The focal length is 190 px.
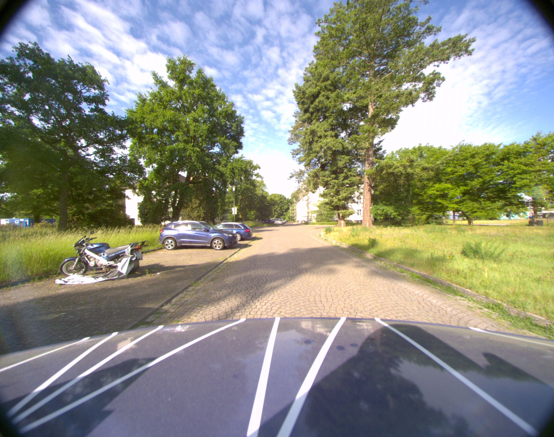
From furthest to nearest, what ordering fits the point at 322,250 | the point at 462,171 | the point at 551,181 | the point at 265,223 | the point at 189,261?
the point at 265,223 > the point at 462,171 > the point at 551,181 > the point at 322,250 > the point at 189,261

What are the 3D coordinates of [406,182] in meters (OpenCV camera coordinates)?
(11.49, -3.44, 17.45)

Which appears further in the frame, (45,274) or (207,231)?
(207,231)

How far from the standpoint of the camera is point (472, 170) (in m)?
22.7

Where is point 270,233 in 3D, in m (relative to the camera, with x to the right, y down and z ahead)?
(-0.85, 1.53, 22.73)

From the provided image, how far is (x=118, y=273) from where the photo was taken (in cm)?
520

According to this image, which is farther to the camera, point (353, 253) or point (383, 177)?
point (383, 177)

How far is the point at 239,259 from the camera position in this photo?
28.5 ft

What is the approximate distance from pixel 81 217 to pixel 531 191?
52773mm

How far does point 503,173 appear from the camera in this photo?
21996 mm

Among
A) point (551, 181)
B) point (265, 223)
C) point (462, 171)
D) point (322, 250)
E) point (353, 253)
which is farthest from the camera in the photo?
point (265, 223)

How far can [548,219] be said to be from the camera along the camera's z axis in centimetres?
3046

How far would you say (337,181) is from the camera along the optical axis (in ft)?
69.2

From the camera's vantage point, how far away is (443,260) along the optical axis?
20.1ft

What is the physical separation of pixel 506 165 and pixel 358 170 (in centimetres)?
1463

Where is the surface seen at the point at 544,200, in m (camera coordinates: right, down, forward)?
(24.75, -1.86, 18.05)

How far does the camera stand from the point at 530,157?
20.1 metres

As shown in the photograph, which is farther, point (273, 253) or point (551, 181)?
point (551, 181)

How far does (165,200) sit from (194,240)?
20186 millimetres

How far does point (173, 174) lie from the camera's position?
33440 millimetres

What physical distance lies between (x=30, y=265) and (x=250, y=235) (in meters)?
10.9

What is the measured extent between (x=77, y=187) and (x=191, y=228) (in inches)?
796

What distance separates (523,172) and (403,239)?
21197mm
